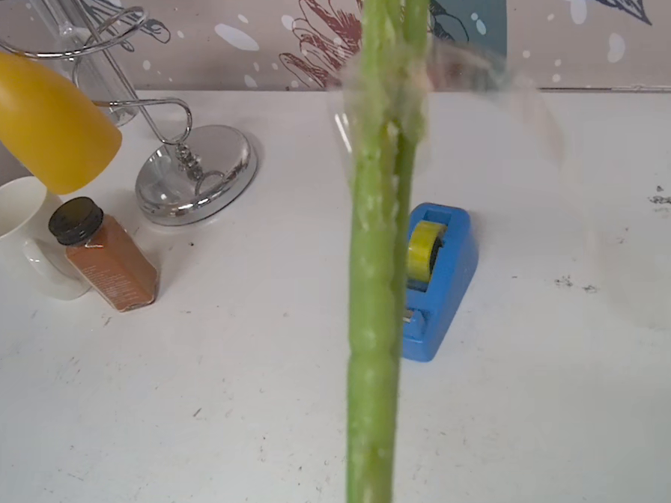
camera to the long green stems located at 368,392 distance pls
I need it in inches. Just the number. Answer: 2.8
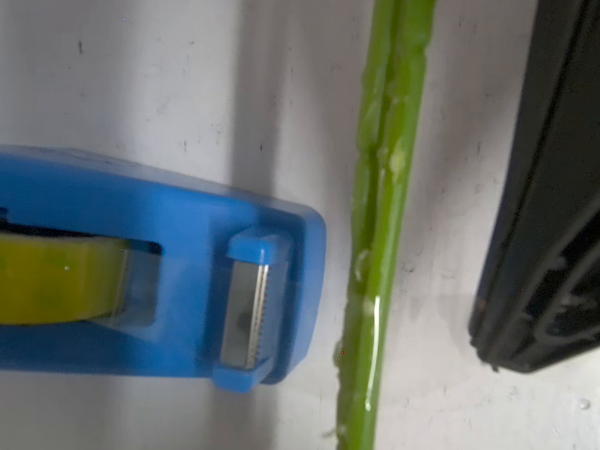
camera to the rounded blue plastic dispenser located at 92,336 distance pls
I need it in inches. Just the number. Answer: 4.6
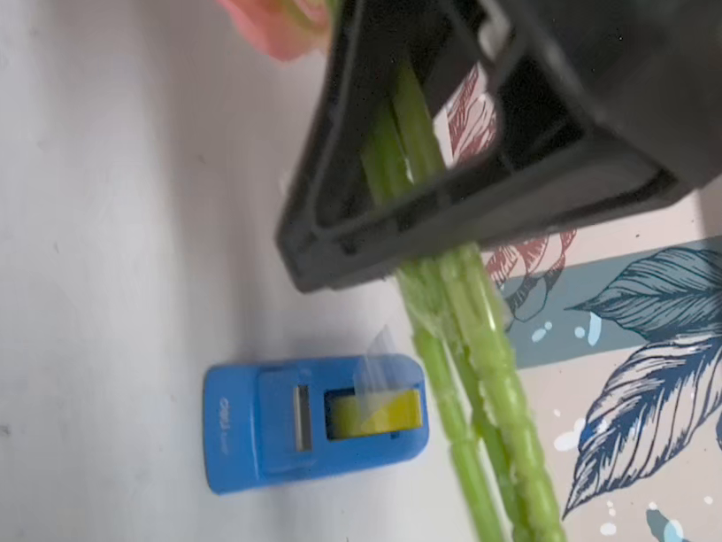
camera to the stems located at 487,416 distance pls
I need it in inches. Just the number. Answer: 4.3
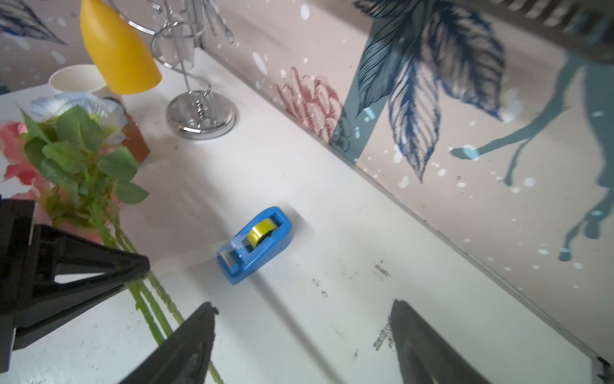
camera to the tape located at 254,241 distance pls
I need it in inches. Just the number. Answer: 12.4
